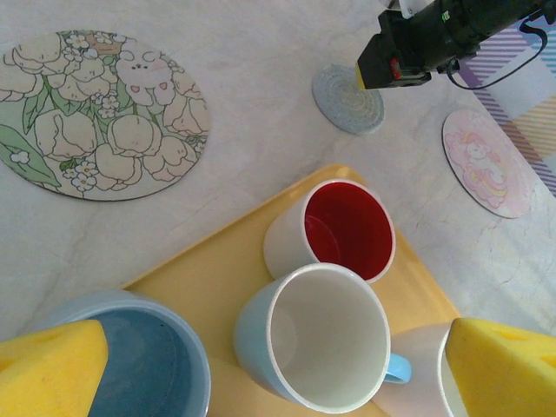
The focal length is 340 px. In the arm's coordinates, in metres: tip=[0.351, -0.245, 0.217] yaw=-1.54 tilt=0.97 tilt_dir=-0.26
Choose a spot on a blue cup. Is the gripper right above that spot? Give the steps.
Blue cup: at (144, 360)
Going straight down, the gripper lands at: (198, 357)
Gap right in the picture ~ -0.022 m
Gap up in the picture ~ 0.001 m
Picture right, in the arm's axes = (cos(yaw), sin(yaw)) = (cos(-1.54), sin(-1.54)) = (0.031, -1.000)
Picture up, in the arm's axes = (-sin(yaw), cos(yaw)) = (1.000, 0.031)
Move = gap right * picture right + gap up * picture up = -0.022 * (0.031, -1.000) + 0.001 * (1.000, 0.031) = (0.000, 0.022) m
Target = tip + move = (0.351, -0.245) + (0.000, 0.022) = (0.351, -0.223) m
Distance to move = sqrt(0.000**2 + 0.022**2) = 0.022 m
Lined up (within 0.02 m)? 0.022 >= 0.02, so no
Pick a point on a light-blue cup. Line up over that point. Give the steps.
Light-blue cup: at (321, 348)
Going straight down, the gripper lands at: (198, 357)
Gap right in the picture ~ 0.102 m
Gap up in the picture ~ 0.009 m
Picture right, in the arm's axes = (cos(yaw), sin(yaw)) = (cos(-1.54), sin(-1.54)) = (0.031, -1.000)
Picture up, in the arm's axes = (-sin(yaw), cos(yaw)) = (1.000, 0.031)
Move = gap right * picture right + gap up * picture up = 0.102 * (0.031, -1.000) + 0.009 * (1.000, 0.031) = (0.012, -0.102) m
Target = tip + move = (0.351, -0.245) + (0.012, -0.102) = (0.363, -0.347) m
Distance to move = sqrt(0.012**2 + (-0.102)**2) = 0.103 m
Lined up before the move (within 0.02 m)? 0.103 >= 0.02, so no
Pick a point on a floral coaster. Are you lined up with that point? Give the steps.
Floral coaster: at (96, 113)
Going straight down, the gripper lands at: (198, 357)
Gap right in the picture ~ -0.092 m
Gap up in the picture ~ 0.200 m
Picture right, in the arm's axes = (cos(yaw), sin(yaw)) = (cos(-1.54), sin(-1.54)) = (0.031, -1.000)
Picture up, in the arm's axes = (-sin(yaw), cos(yaw)) = (1.000, 0.031)
Move = gap right * picture right + gap up * picture up = -0.092 * (0.031, -1.000) + 0.200 * (1.000, 0.031) = (0.197, 0.098) m
Target = tip + move = (0.351, -0.245) + (0.197, 0.098) = (0.548, -0.147) m
Distance to move = sqrt(0.197**2 + 0.098**2) = 0.220 m
Lined up (within 0.02 m)? 0.220 >= 0.02, so no
